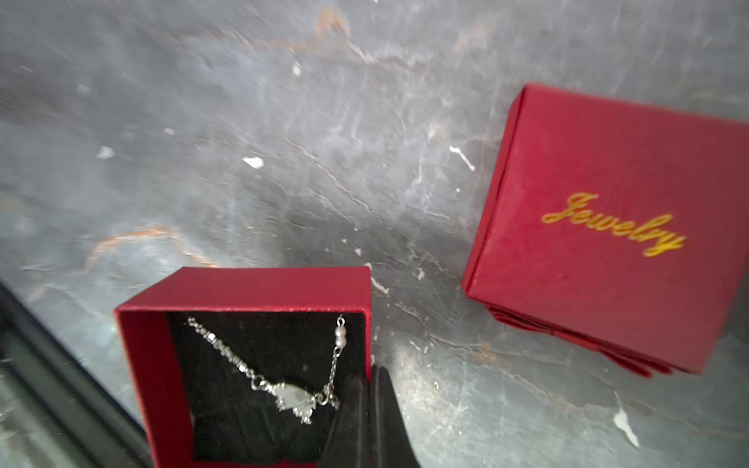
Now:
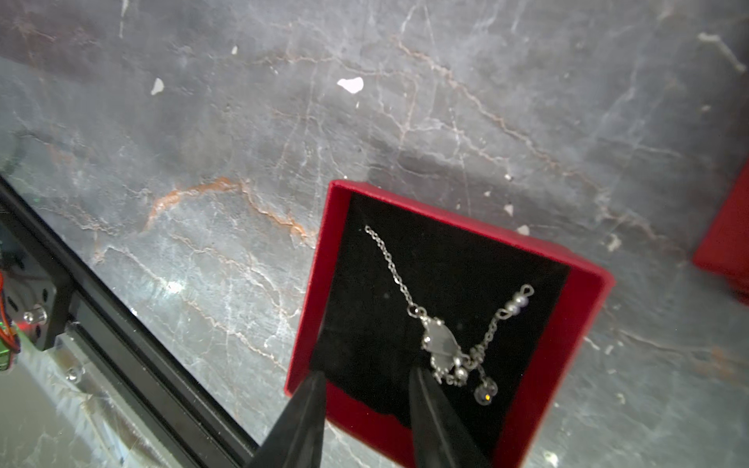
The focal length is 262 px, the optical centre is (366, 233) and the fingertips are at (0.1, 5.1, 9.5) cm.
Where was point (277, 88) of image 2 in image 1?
[201, 160]
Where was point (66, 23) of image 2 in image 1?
[27, 97]
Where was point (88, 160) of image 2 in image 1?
[38, 209]
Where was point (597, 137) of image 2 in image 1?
[405, 205]
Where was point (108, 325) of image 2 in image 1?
[39, 360]
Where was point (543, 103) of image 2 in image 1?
[373, 182]
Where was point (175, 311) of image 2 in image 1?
[108, 342]
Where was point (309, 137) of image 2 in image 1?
[223, 197]
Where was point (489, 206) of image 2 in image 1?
[346, 249]
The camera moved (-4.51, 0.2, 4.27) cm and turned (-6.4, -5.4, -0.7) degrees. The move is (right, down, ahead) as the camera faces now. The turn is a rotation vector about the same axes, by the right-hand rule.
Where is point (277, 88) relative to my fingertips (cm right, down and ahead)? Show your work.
Match in image 1: (201, 160)
Lens distortion: small
Without the rotation = (201, 160) rotated by (6.4, 5.4, 0.7) degrees = (229, 130)
Shift in x = 229 - 277 = -48 px
Pixels from centre = 229 - 366 = -137 px
Depth = (focal length * move right - pixels from centre * move ahead) / shift = (262 * (-4.51) - (-137) * 4.27) / (-48) = (-1181.62 - (-584.99)) / (-48) = -596.63 / (-48) = 12.4 cm
Right of the camera: about -4.2 cm
Down from the camera: about -6.4 cm
Offset = (right, down, depth) - fingertips = (-4.2, -6.4, 12.4) - (0.1, 5.1, 9.5) = (-4.3, -11.5, 2.9) cm
Would the fingertips close on that exact spot? no
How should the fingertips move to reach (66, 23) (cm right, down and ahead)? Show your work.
Match in image 1: (27, 97)
Lens distortion: small
Without the rotation = (27, 97) rotated by (6.4, 5.4, 0.7) degrees = (70, 71)
Shift in y = 71 - 23 = 48 px
Pixels from centre = 71 - 233 = -162 px
Depth = (focal length * move down - pixels from centre * move ahead) / shift = (262 * 0.2 - (-162) * 4.27) / 48 = (52.4 - (-691.74)) / 48 = 744.14 / 48 = 15.5 cm
Right of the camera: about -17.9 cm
Down from the camera: about -11.6 cm
Offset = (right, down, depth) - fingertips = (-17.9, -11.6, 15.5) - (0.1, 5.1, 9.5) = (-18.0, -16.7, 6.0) cm
Would the fingertips close on that exact spot? no
